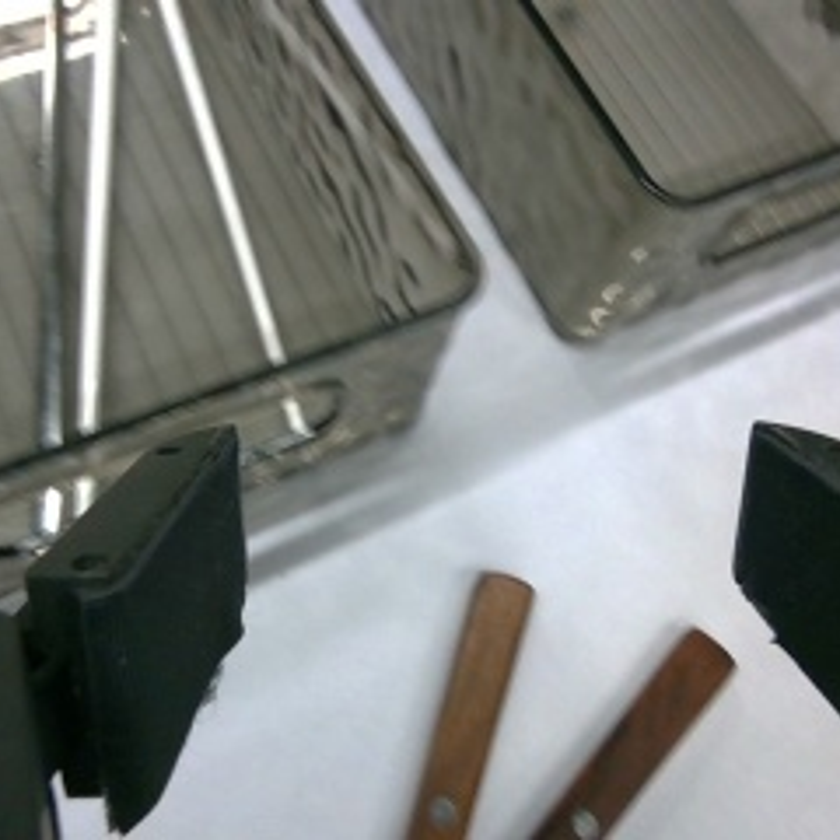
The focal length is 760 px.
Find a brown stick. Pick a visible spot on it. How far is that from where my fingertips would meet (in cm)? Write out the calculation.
Where the fingertips would meet: pixel (498, 471), depth ≈ 11.4 cm
Brown stick: pixel (687, 677), depth ≈ 20.5 cm
Ahead = object depth − fingertip depth = 20.5 − 11.4 = 9.1 cm
Right of the fingertips ≈ 5.9 cm
Down from the fingertips ≈ 6.2 cm
Distance = √(ahead² + right² + down²) = √(9.1² + 5.9² + 6.2²) = 12.5 cm
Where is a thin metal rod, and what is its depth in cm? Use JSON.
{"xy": [106, 138], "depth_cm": 24.8}
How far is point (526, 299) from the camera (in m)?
0.25
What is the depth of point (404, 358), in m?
0.18
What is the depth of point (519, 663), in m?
0.21
